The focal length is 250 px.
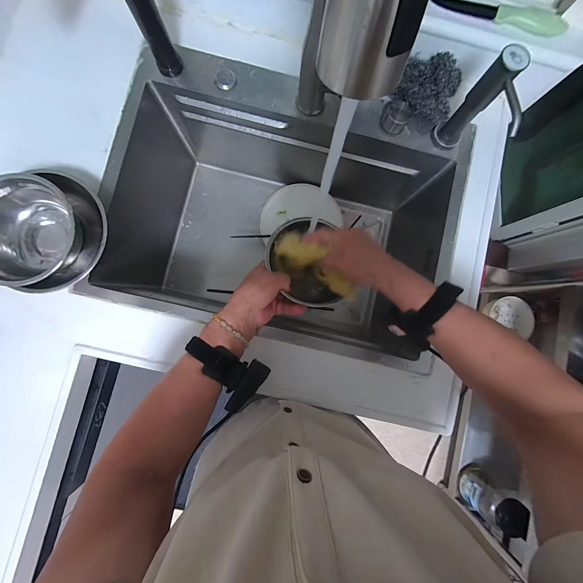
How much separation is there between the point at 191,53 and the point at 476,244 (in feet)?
1.963

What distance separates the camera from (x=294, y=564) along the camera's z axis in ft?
0.494

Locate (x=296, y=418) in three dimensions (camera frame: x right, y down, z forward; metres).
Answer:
(0.007, 0.168, 0.324)

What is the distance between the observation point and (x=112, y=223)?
19.55 inches

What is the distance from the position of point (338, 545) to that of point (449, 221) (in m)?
0.462

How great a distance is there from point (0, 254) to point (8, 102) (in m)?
0.305

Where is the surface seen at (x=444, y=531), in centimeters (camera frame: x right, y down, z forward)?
(9.9, 15.6, 15.9)

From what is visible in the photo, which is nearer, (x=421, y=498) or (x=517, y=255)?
(x=421, y=498)

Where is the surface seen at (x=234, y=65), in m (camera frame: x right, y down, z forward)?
(-0.100, -0.393, 0.428)

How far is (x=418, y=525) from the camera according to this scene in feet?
0.537

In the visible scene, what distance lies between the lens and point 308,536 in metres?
0.162

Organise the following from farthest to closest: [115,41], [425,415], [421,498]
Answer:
[115,41]
[425,415]
[421,498]

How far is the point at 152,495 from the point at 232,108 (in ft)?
1.820

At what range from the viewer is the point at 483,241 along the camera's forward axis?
422 mm

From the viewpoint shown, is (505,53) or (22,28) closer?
(505,53)

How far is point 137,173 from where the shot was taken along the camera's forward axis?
536mm

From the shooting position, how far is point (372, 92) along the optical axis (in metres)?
0.149

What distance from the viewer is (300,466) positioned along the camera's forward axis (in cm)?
21.0

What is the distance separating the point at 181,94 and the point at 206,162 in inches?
8.26

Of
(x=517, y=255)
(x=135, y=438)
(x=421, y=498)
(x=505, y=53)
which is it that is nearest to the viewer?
(x=421, y=498)

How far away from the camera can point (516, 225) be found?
1.306m

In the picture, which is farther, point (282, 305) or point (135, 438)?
point (282, 305)

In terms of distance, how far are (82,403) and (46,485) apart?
11.8 centimetres
